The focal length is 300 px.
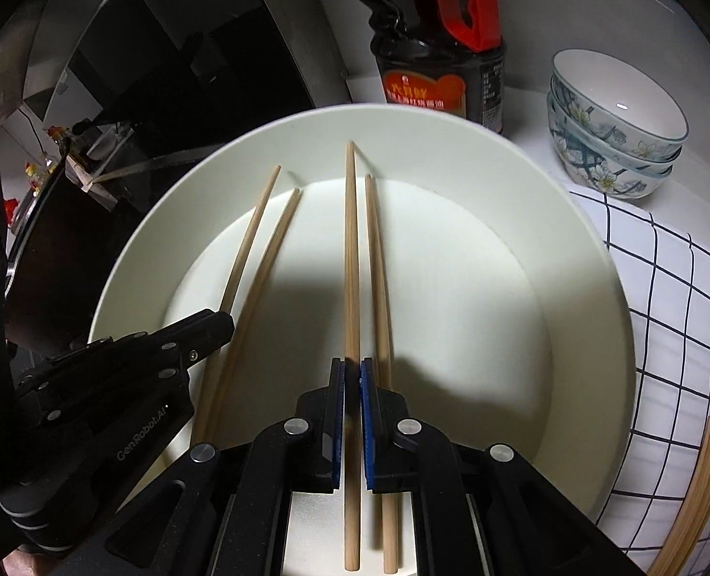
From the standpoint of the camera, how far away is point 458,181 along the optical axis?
0.159m

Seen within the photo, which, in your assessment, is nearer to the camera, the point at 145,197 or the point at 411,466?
the point at 411,466

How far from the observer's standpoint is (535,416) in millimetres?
114

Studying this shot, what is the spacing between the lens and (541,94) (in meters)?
0.196

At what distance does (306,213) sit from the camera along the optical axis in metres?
0.203

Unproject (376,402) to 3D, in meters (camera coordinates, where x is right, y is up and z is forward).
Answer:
(0.007, -0.037, 0.090)

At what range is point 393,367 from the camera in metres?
0.144

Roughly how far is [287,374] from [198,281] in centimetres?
11.2

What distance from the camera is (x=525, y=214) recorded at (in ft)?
0.416

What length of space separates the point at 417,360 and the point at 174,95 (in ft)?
1.397

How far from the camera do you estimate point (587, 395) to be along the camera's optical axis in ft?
0.277

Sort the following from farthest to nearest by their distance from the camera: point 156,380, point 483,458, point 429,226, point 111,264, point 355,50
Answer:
1. point 355,50
2. point 111,264
3. point 429,226
4. point 156,380
5. point 483,458

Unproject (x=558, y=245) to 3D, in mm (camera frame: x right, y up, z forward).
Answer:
(92, 20, 110)

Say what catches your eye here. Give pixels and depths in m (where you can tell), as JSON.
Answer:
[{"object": "dark sauce bottle", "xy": [437, 83], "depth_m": 0.155}, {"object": "checked cloth", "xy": [662, 286]}]

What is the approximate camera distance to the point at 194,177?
183 millimetres

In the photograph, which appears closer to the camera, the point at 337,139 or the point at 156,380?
the point at 156,380

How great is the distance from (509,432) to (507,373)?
0.030 metres

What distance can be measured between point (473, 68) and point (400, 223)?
12.1 centimetres
